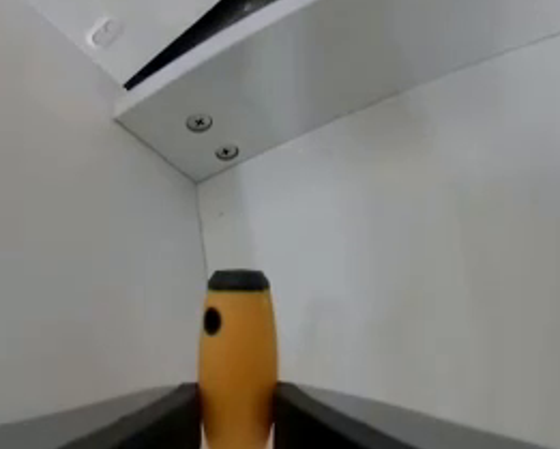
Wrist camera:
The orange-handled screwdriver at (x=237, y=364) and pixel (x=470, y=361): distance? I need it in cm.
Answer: 12.8
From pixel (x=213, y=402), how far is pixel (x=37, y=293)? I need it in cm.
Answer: 7.5
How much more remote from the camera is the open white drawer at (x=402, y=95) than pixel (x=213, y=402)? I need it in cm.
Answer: 9.2
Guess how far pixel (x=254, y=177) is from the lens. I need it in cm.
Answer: 22.0
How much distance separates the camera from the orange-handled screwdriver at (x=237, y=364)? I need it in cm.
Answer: 9.5
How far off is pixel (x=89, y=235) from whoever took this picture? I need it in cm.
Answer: 13.0
